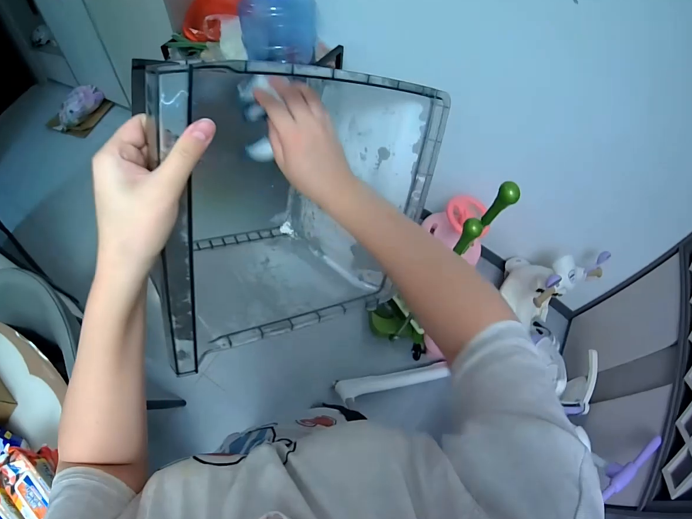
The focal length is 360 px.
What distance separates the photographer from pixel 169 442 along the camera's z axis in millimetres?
1301

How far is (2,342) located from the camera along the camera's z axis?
22.07 inches

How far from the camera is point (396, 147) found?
421 mm

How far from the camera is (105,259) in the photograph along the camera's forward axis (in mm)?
208

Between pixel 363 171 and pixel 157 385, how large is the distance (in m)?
1.211

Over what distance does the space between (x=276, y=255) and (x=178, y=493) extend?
1.234ft

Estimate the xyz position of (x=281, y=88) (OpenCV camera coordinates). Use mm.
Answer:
(-64, -193, 370)

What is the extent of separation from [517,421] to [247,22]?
118.7 cm

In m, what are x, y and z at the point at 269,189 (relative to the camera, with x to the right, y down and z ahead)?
(-0.124, -0.117, 0.585)

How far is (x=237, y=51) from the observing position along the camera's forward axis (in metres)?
1.026

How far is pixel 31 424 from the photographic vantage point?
0.498 metres

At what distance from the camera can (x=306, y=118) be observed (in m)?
0.369

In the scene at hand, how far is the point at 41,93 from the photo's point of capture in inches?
75.51

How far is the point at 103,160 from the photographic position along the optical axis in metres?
0.190

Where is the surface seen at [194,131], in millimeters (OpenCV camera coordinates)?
(-94, -85, 209)
